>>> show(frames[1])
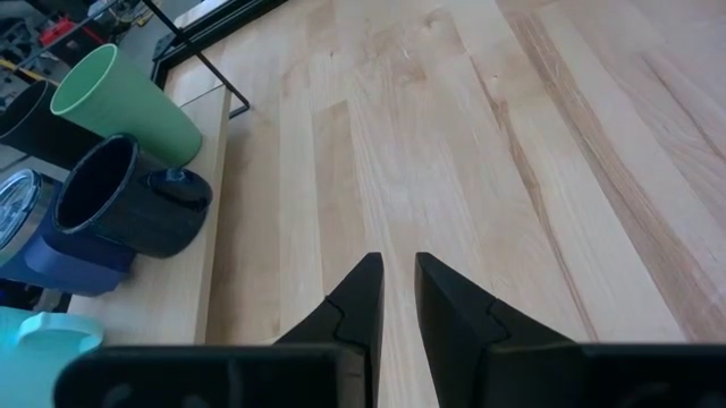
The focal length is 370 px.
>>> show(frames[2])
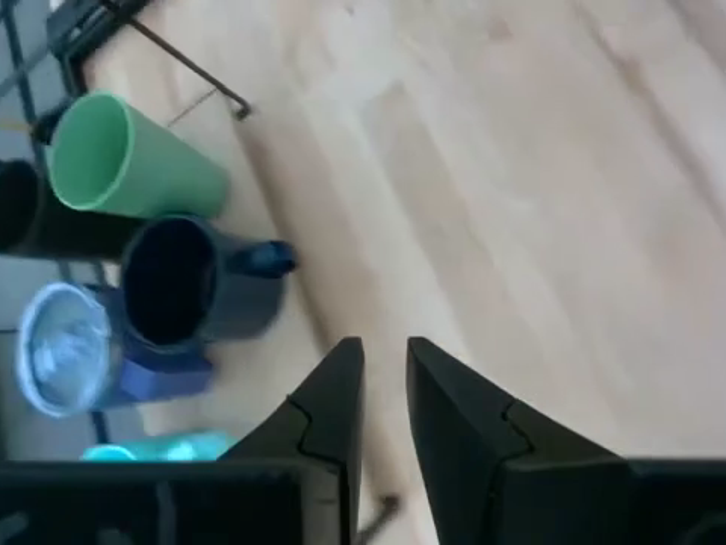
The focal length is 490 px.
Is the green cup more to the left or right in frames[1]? Left
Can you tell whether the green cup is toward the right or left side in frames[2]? Left
